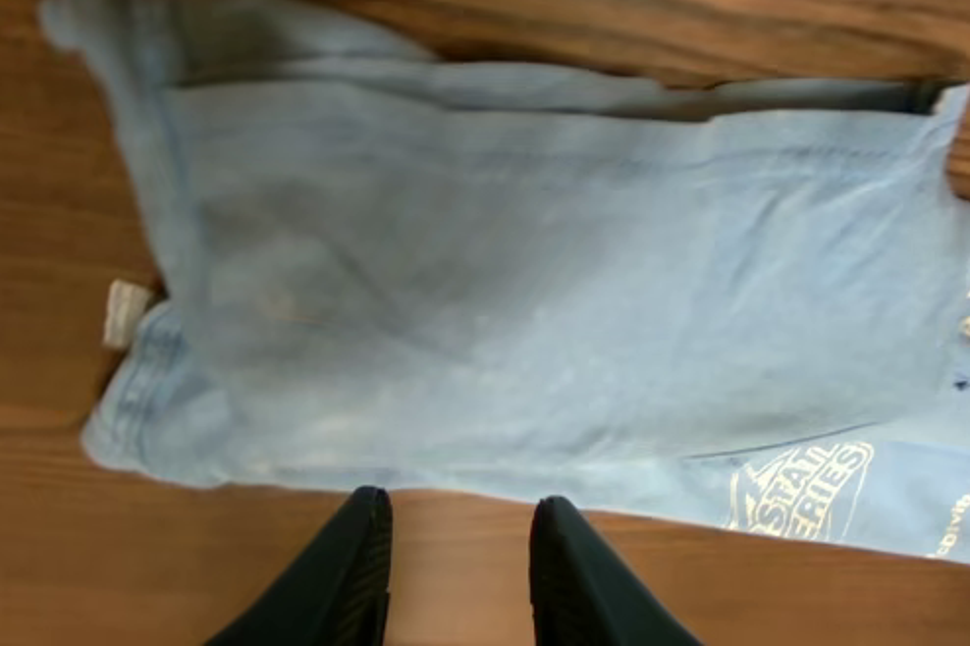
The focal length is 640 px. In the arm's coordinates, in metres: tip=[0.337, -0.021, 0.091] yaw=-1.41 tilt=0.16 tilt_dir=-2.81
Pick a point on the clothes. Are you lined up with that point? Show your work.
Clothes: at (521, 293)
Going straight down, the gripper lands at: (454, 209)
Gap right in the picture ≈ 0.020 m
Gap up in the picture ≈ -0.027 m
Picture right, in the arm's axes = (cos(yaw), sin(yaw)) = (cos(-1.41), sin(-1.41)) = (0.160, -0.987)
Picture up, in the arm's axes = (-sin(yaw), cos(yaw)) = (0.987, 0.160)
Move = gap right · picture right + gap up · picture up = 0.020 · (0.160, -0.987) + (-0.027) · (0.987, 0.160) = (-0.023, -0.024) m
New position = tip + move = (0.337, -0.021) + (-0.023, -0.024) = (0.314, -0.045) m
Distance to move = √((-0.023)² + (-0.024)²) = 0.033 m
Lined up (within 0.02 m)? 0.033 ≥ 0.02, so no
